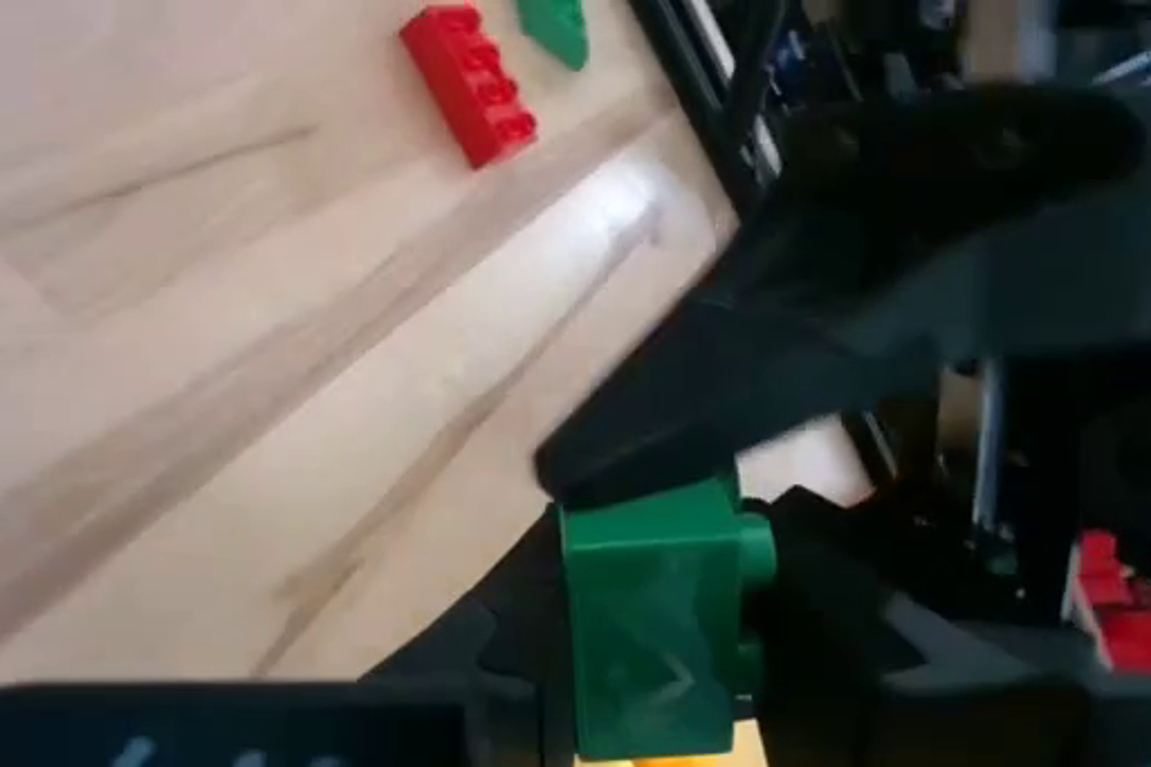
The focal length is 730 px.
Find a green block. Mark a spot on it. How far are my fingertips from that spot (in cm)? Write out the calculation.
Where the fingertips would meet: at (645, 531), depth: about 10.9 cm
Green block: at (645, 617), depth: about 7.9 cm
Ahead = object depth - fingertip depth = 7.9 - 10.9 = -3.0 cm
Right of the fingertips: about -0.3 cm
Down from the fingertips: about 0.4 cm
Straight-line distance = sqrt(ahead^2 + right^2 + down^2) = sqrt((-3.0)^2 + (-0.3)^2 + 0.4^2) = 3.0 cm
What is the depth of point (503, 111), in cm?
30.4
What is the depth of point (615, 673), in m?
0.08
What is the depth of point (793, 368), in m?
0.08
